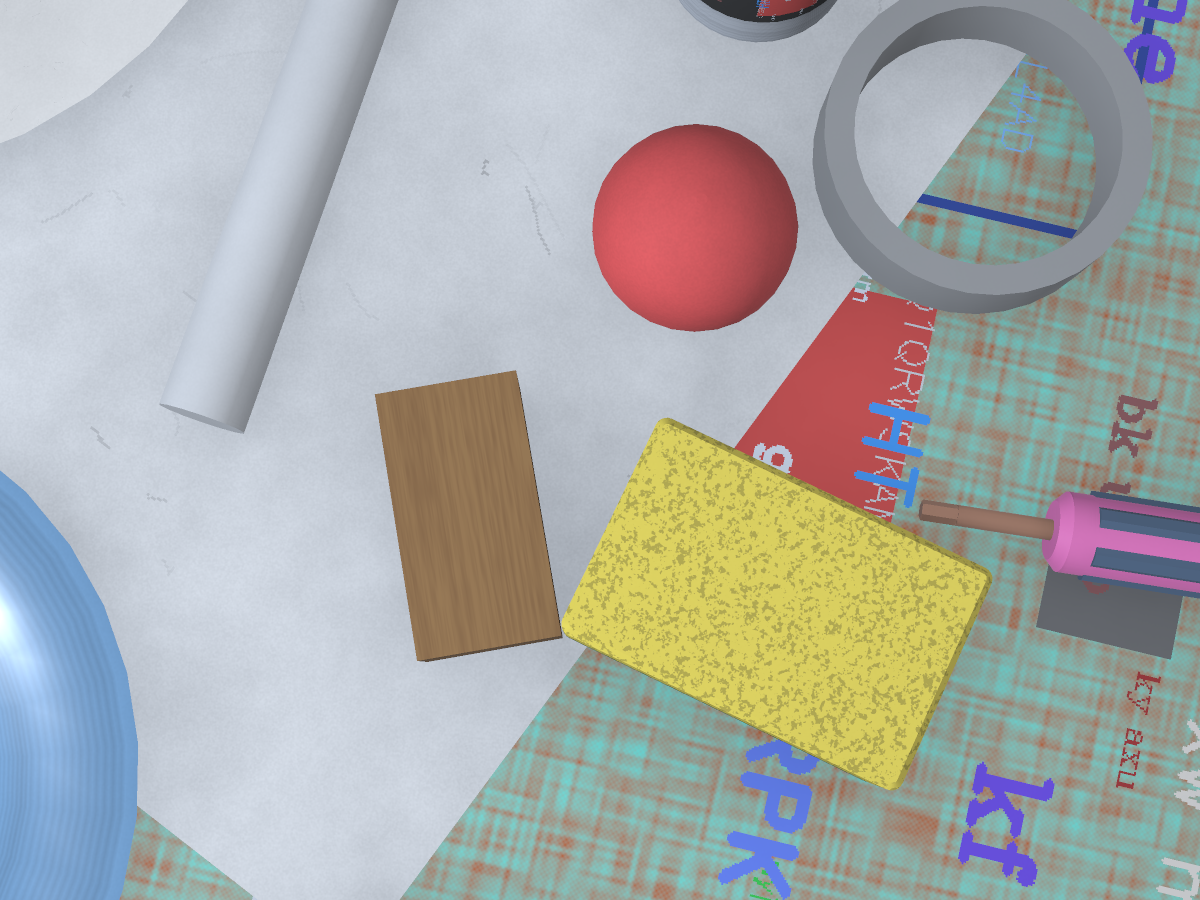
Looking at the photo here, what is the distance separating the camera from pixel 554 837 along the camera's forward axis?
0.454 metres

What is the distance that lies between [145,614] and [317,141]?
0.143m

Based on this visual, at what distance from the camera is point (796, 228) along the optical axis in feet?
1.451

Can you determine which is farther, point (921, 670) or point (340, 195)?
point (340, 195)

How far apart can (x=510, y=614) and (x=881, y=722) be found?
0.101 metres

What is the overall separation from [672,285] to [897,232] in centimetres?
7.1

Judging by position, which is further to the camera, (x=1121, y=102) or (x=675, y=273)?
(x=1121, y=102)

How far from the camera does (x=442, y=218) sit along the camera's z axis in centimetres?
47.8

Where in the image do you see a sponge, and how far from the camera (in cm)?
(777, 604), 42.7 cm

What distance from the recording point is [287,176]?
0.453 m

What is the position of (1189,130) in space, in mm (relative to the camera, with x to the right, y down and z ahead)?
(176, -95, 484)

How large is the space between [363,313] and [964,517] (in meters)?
0.182

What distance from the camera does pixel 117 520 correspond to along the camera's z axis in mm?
465

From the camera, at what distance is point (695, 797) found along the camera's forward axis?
1.496 feet

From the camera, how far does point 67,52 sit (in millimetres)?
471

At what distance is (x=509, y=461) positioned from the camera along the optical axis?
1.440 feet

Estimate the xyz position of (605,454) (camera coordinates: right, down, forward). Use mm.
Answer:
(2, 1, 469)

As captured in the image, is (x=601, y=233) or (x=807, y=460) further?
(x=807, y=460)
